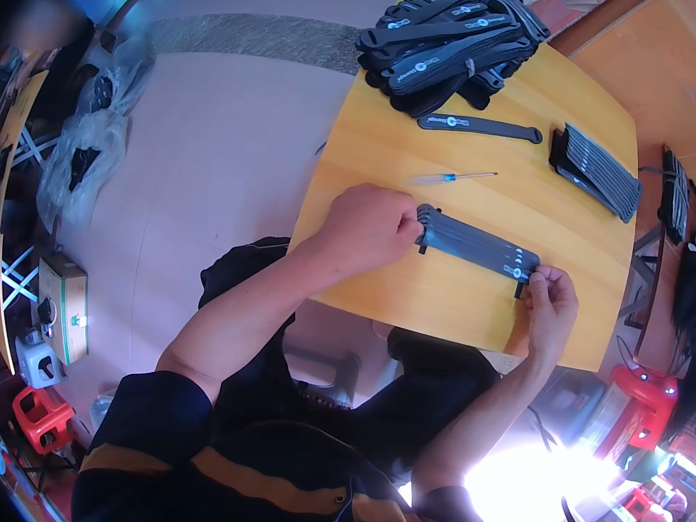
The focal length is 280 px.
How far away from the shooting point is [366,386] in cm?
84.0

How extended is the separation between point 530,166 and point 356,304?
1.044 feet

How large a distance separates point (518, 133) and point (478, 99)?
8.1cm

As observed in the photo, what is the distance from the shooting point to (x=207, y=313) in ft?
0.889

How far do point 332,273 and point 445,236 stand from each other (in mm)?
157

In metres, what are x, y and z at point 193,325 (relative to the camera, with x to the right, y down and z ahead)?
(-0.175, 0.072, 0.276)

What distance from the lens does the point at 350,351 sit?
0.861 metres

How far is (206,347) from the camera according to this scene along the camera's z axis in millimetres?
262

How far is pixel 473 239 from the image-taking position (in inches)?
13.03

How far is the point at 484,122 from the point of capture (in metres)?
0.322

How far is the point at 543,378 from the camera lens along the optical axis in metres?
0.265

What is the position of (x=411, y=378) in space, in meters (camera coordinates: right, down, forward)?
(0.096, 0.182, 0.397)

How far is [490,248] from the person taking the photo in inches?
13.03

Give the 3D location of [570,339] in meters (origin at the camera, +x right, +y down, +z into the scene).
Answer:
(0.436, 0.158, 0.407)

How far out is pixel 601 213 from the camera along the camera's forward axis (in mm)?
344

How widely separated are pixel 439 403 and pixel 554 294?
0.226 meters

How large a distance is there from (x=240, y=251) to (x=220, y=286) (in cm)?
7.4
